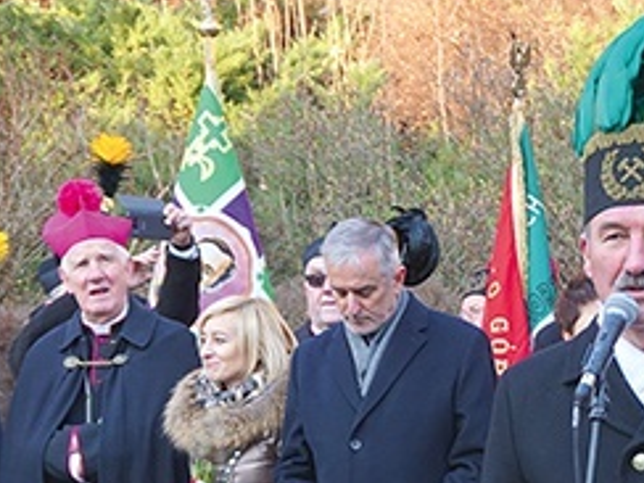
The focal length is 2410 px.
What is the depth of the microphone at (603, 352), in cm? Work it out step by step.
Opposite edges: (626, 294), (579, 403)
Actual span parallel to the image plane ≈ 17.7 cm
Span in pixels = √((626 − 579)² + (403 − 294)²) = 119 px
Depth = focal length × actual span ÷ span in pixels = 2410 × 17.7 ÷ 119 = 358.5 cm
